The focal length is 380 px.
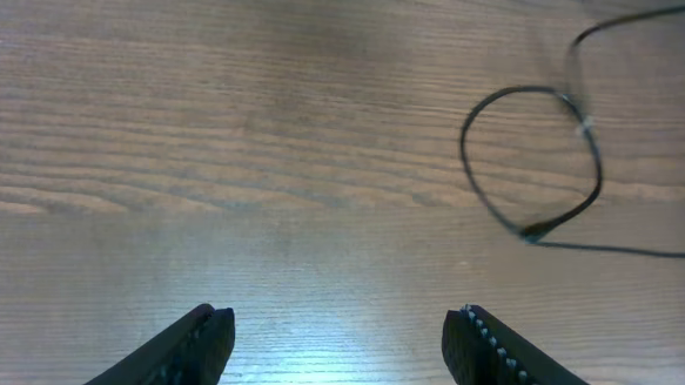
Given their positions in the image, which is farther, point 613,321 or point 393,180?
point 613,321

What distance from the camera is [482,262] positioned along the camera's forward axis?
0.358 meters

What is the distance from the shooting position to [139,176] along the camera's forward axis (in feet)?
1.019

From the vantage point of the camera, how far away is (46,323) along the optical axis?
295 mm

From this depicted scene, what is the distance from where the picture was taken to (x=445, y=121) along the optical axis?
0.358m

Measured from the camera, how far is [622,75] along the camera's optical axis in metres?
0.394

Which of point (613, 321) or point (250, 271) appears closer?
point (250, 271)

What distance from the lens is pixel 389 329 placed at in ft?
1.119

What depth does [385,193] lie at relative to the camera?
34.5 cm

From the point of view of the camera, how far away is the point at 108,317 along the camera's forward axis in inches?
11.91

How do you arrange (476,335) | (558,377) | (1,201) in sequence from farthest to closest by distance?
1. (1,201)
2. (476,335)
3. (558,377)

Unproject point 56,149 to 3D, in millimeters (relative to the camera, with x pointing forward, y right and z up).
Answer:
(301, -229, 34)

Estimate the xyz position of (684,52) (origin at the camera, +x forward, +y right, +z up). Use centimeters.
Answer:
(40.8, 36.7, 15.1)

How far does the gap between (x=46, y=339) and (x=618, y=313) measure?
51.7cm

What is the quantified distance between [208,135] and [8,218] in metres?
0.165

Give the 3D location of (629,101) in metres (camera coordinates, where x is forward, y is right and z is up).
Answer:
(0.394, 0.297, 0.095)

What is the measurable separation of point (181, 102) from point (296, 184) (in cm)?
11.8

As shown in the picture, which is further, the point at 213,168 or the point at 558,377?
the point at 213,168

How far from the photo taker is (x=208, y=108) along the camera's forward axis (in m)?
0.322

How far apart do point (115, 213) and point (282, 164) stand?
14.0cm

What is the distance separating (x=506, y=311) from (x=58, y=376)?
38.6cm

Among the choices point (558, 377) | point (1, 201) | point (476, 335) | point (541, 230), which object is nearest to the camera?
point (558, 377)

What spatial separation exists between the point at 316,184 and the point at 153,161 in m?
0.137
